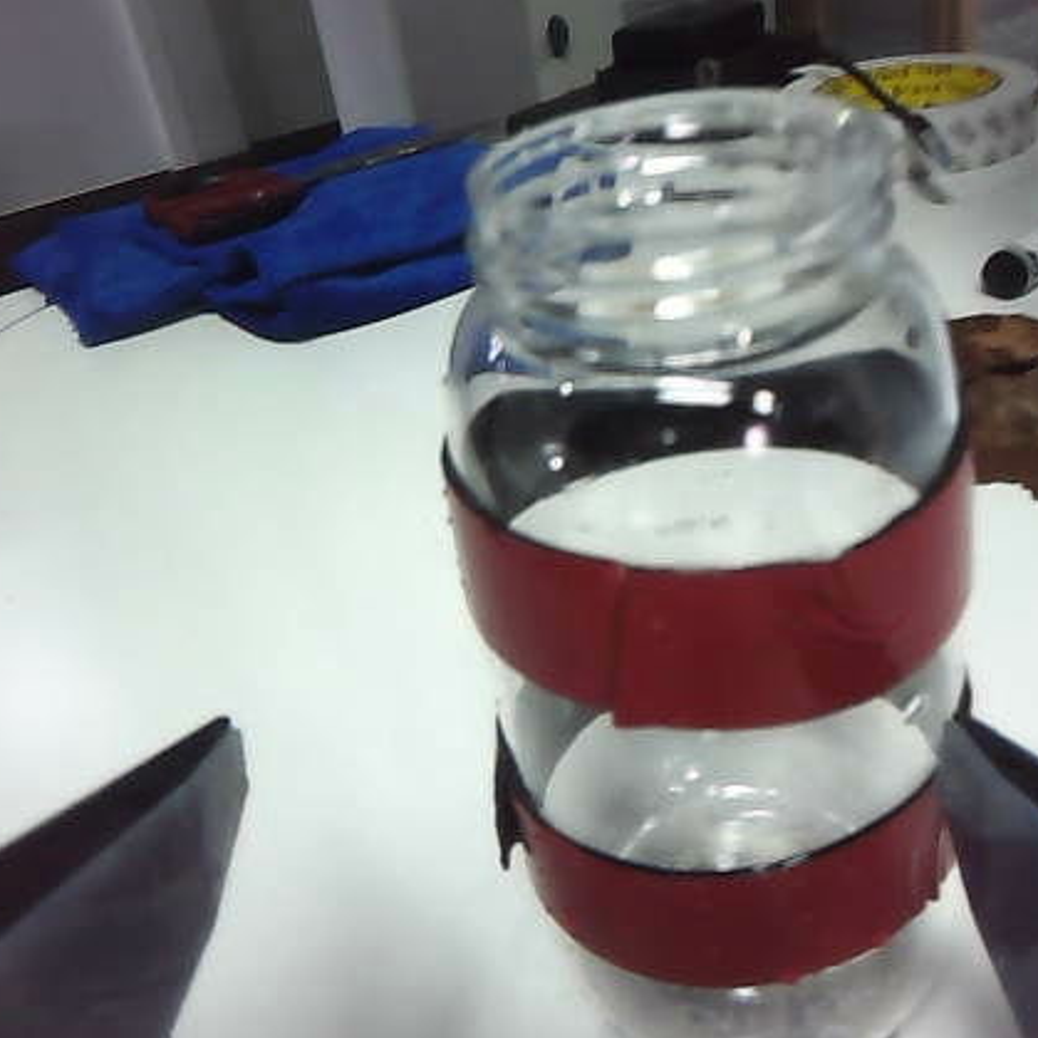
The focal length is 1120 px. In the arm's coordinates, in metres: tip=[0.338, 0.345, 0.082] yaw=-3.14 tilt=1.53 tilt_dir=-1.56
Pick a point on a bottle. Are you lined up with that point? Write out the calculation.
Bottle: pixel (761, 771)
Spot straight below the gripper: below the picture
Gap right in the picture ≈ 0.028 m
Gap up in the picture ≈ 0.026 m
Picture right, in the arm's axes = (cos(yaw), sin(yaw)) = (cos(-3.14), sin(-3.14)) = (-1.000, -0.002)
Picture up, in the arm's axes = (-sin(yaw), cos(yaw)) = (0.002, -1.000)
Move = gap right × picture right + gap up × picture up = 0.028 × (-1.000, -0.002) + 0.026 × (0.002, -1.000) = (-0.028, -0.026) m
Target = tip + move = (0.338, 0.345) + (-0.028, -0.026) = (0.310, 0.319) m
Length of the move = √((-0.028)² + (-0.026)²) = 0.038 m
Lined up (within 0.02 m)? 0.038 ≥ 0.02, so no
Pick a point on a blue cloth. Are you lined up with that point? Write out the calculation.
Blue cloth: pixel (370, 251)
Spot straight below the gripper: below the picture
Gap right in the picture ≈ -0.080 m
Gap up in the picture ≈ 0.332 m
Picture right, in the arm's axes = (cos(yaw), sin(yaw)) = (cos(-3.14), sin(-3.14)) = (-1.000, -0.002)
Picture up, in the arm's axes = (-sin(yaw), cos(yaw)) = (0.002, -1.000)
Move = gap right × picture right + gap up × picture up = -0.080 × (-1.000, -0.002) + 0.332 × (0.002, -1.000) = (0.081, -0.332) m
Target = tip + move = (0.338, 0.345) + (0.081, -0.332) = (0.419, 0.013) m
Length of the move = √(0.081² + (-0.332)²) = 0.342 m
Lined up (within 0.02 m)? 0.342 ≥ 0.02, so no
